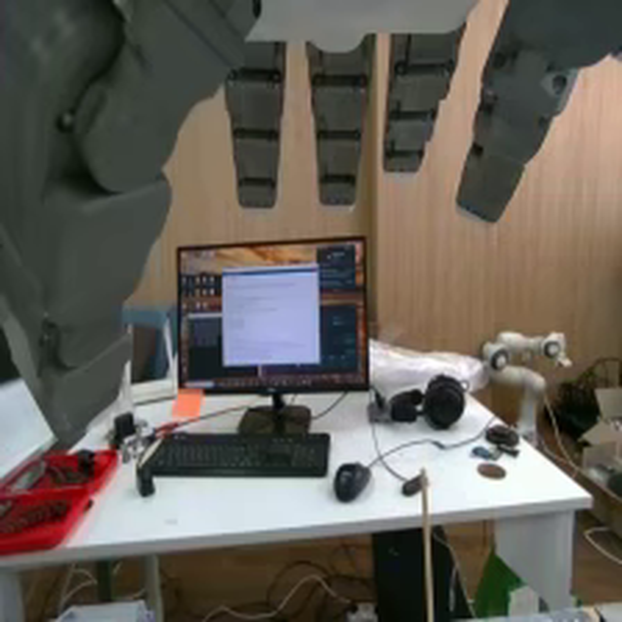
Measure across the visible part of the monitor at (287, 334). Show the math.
Actual span: about 52.5 cm
Edges: (180, 338), (369, 332)
Span in the image = sqrt((369 - 180)^2 + (338 - 332)^2) = 189 px
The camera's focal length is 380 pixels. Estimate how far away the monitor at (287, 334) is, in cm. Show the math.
Depth = focal length * actual span / span in the image = 380 * 52.5 / 189 = 105.6 cm
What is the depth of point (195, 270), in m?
1.070
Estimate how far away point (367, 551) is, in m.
1.783
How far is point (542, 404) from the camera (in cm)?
278.7
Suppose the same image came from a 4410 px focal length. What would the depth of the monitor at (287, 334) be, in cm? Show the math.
Depth = focal length * actual span / span in the image = 4410 * 52.5 / 189 = 1225.0 cm
